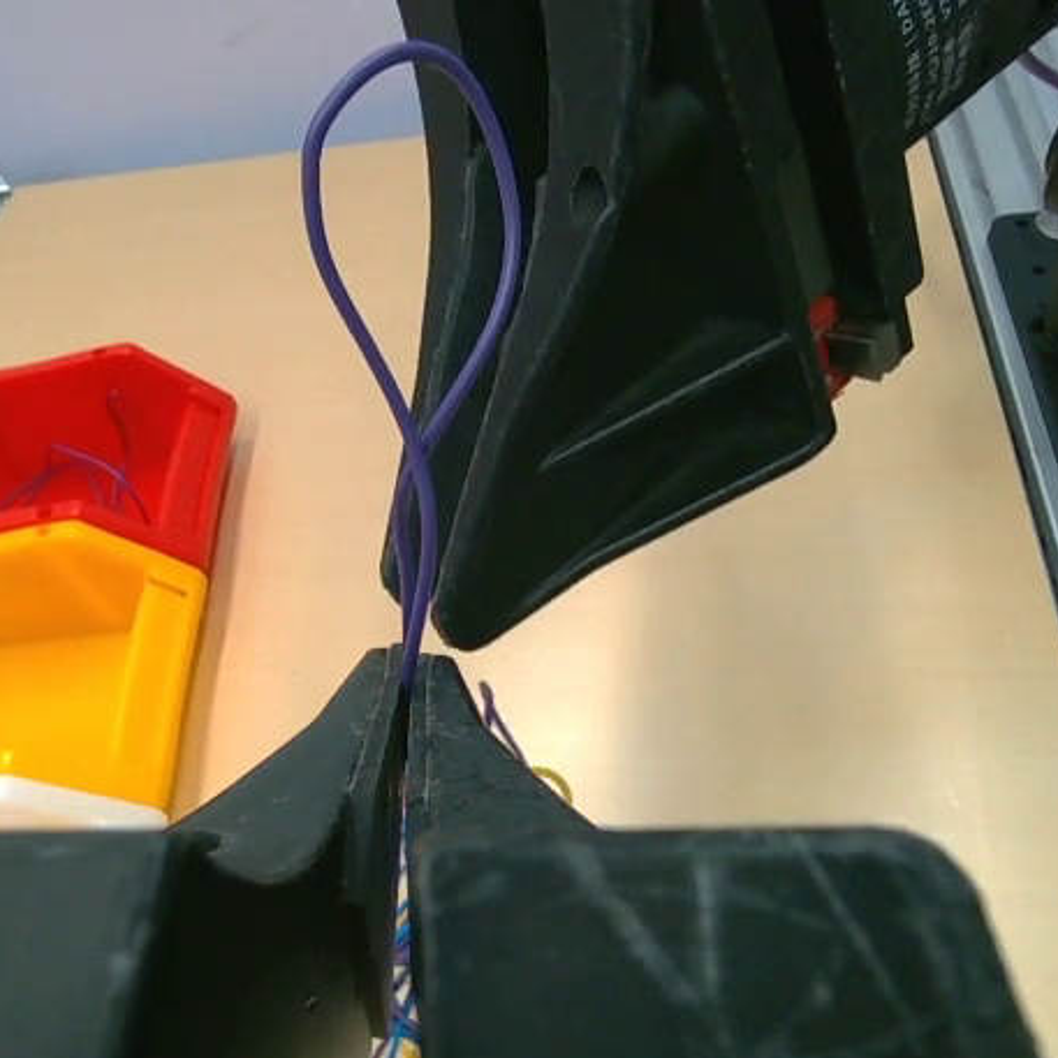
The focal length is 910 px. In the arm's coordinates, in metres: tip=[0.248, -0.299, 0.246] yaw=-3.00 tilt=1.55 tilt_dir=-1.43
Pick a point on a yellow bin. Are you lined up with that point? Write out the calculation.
Yellow bin: at (26, 654)
Spot straight below the gripper: (580, 991)
Error right in the picture ≈ -0.267 m
Error up in the picture ≈ 0.172 m
Picture right, in the arm's axes = (cos(yaw), sin(yaw)) = (cos(-3.00), sin(-3.00)) = (-0.990, -0.141)
Picture up, in the arm's axes = (-sin(yaw), cos(yaw)) = (0.141, -0.990)
Move = error right * picture right + error up * picture up = -0.267 * (-0.990, -0.141) + 0.172 * (0.141, -0.990) = (0.289, -0.133) m
New position = tip + move = (0.248, -0.299) + (0.289, -0.133) = (0.537, -0.432) m
Length of the move = sqrt(0.289^2 + (-0.133)^2) = 0.318 m
Lined up (within 0.02 m)? 0.318 >= 0.02, so no
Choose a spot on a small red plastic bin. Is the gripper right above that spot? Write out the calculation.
Small red plastic bin: at (107, 438)
Spot straight below the gripper: (580, 991)
Error right in the picture ≈ -0.236 m
Error up in the picture ≈ 0.295 m
Picture right, in the arm's axes = (cos(yaw), sin(yaw)) = (cos(-3.00), sin(-3.00)) = (-0.990, -0.141)
Picture up, in the arm's axes = (-sin(yaw), cos(yaw)) = (0.141, -0.990)
Move = error right * picture right + error up * picture up = -0.236 * (-0.990, -0.141) + 0.295 * (0.141, -0.990) = (0.275, -0.259) m
New position = tip + move = (0.248, -0.299) + (0.275, -0.259) = (0.523, -0.558) m
Length of the move = sqrt(0.275^2 + (-0.259)^2) = 0.378 m
Lined up (within 0.02 m)? 0.378 >= 0.02, so no
